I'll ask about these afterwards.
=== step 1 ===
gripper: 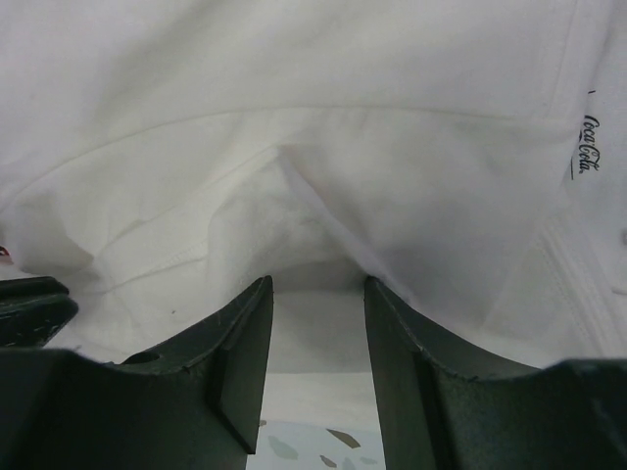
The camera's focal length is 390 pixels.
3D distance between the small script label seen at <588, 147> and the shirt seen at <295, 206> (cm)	9.4
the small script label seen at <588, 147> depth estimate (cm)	11.2
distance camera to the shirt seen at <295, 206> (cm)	14.3
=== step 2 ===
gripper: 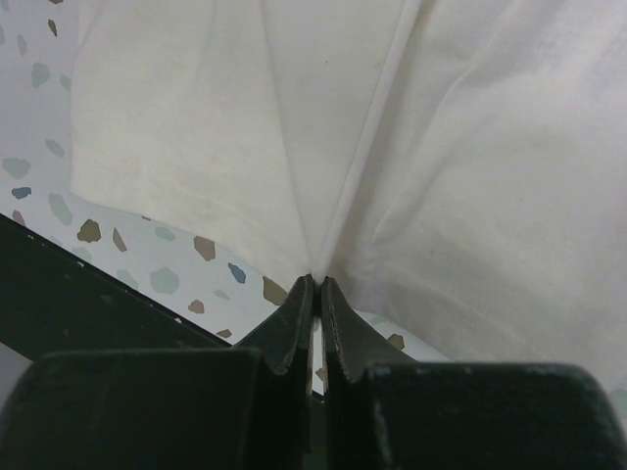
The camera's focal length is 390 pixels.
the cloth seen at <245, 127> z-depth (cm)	14.7
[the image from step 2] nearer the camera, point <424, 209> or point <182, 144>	point <424, 209>
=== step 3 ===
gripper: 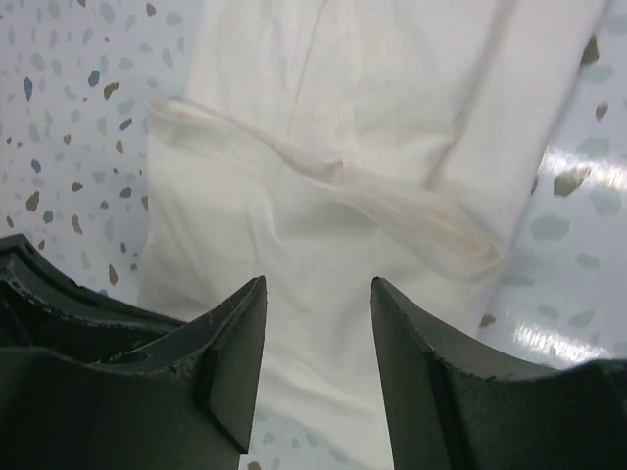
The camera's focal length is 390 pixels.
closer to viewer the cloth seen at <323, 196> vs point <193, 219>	cloth seen at <323, 196>
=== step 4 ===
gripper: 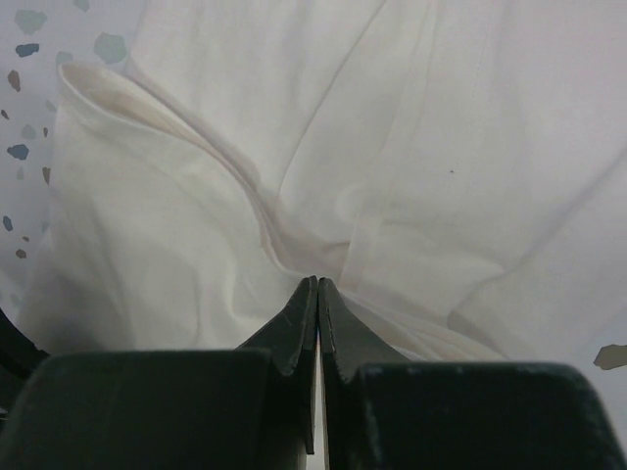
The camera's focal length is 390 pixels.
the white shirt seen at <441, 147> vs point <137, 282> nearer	white shirt seen at <441, 147>
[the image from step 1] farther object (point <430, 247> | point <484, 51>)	point <430, 247>
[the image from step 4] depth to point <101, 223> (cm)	18.9
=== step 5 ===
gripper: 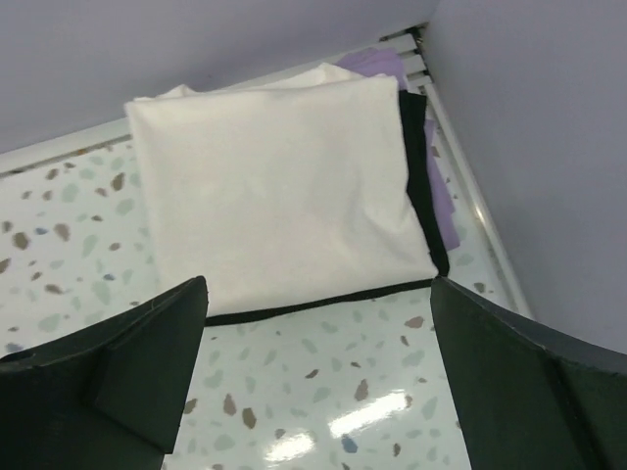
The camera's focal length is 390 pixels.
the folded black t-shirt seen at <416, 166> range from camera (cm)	38.9
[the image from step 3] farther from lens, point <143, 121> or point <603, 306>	point <143, 121>
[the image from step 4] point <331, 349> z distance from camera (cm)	8.0
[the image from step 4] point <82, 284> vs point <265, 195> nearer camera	point <265, 195>
